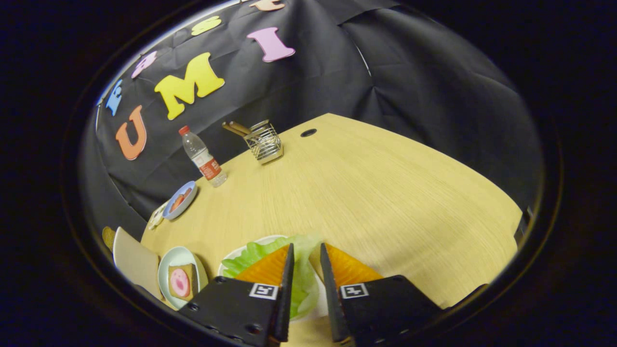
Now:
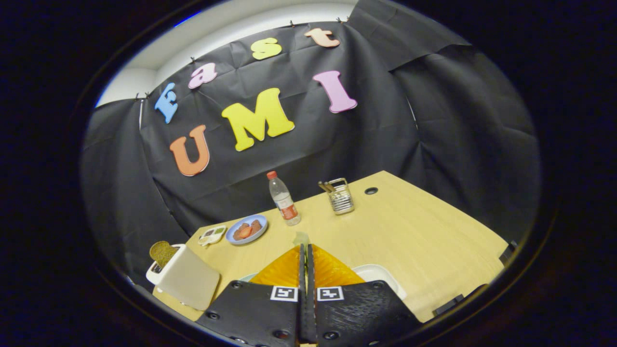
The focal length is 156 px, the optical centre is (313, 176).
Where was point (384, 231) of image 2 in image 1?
[314, 178]
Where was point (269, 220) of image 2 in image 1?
[199, 185]
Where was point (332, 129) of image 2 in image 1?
[266, 77]
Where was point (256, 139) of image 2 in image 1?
[186, 103]
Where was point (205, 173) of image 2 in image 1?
[145, 152]
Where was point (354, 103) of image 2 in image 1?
[291, 51]
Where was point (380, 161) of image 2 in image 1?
[328, 106]
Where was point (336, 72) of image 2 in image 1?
[274, 28]
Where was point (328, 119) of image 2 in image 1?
[262, 69]
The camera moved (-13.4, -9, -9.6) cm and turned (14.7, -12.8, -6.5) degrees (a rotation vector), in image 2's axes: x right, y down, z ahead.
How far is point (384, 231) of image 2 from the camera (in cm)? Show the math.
In image 1: (314, 178)
Lens distortion: too large to triangulate
Depth ≈ 36.7 cm
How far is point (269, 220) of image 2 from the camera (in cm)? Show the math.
In image 1: (199, 185)
Lens distortion: too large to triangulate
Depth ≈ 64.9 cm
